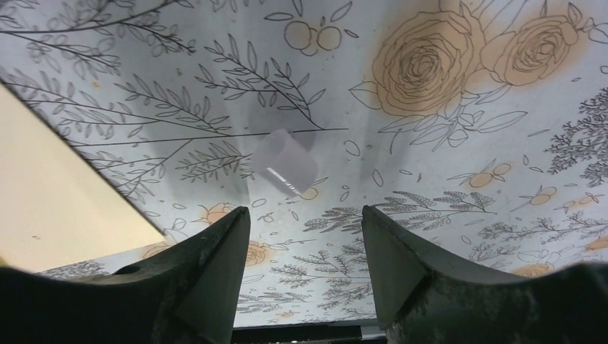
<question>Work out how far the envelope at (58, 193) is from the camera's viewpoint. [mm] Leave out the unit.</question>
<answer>138</answer>
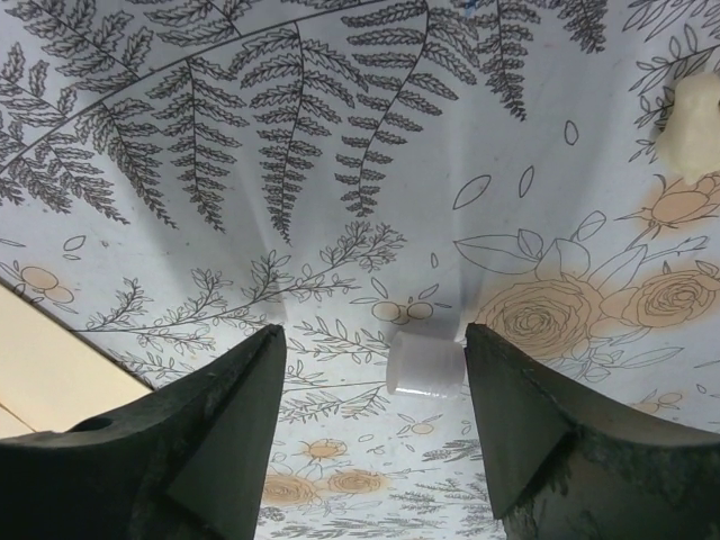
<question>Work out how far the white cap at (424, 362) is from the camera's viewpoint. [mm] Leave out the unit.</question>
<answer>154</answer>
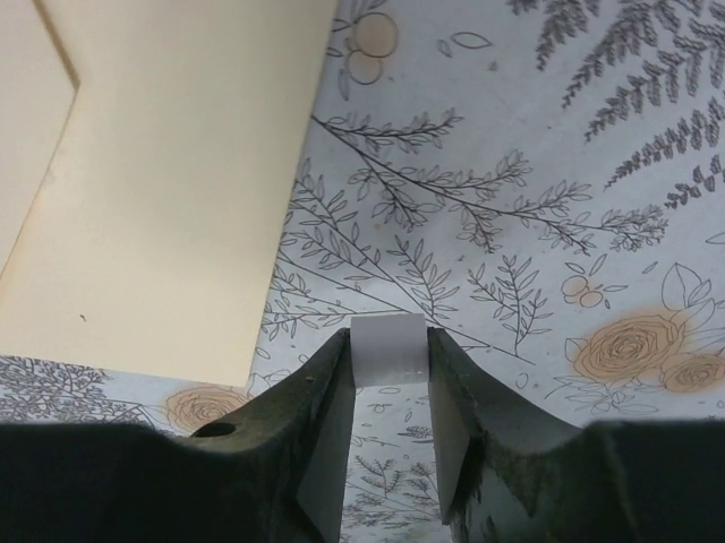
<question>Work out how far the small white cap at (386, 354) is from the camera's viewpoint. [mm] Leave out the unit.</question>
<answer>136</answer>
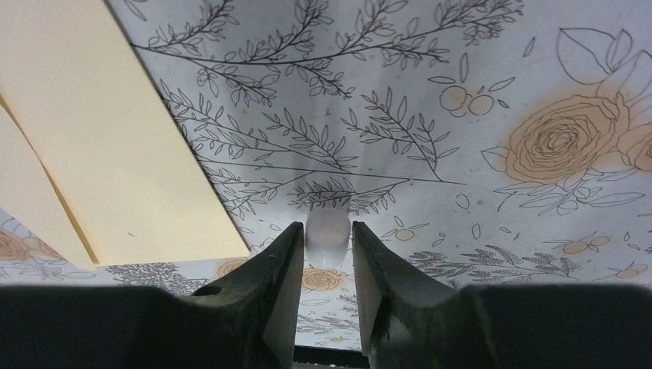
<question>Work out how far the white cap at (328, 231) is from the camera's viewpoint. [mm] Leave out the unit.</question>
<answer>143</answer>
